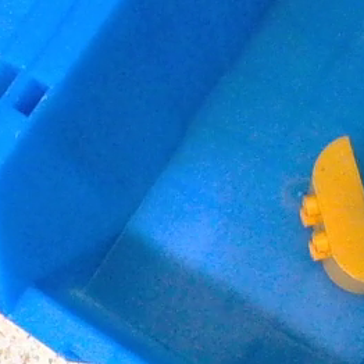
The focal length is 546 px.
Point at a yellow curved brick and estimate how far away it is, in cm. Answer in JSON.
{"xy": [347, 217], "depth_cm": 21.5}
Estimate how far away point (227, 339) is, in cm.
24.7
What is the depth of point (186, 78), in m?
0.233
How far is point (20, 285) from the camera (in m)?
0.200
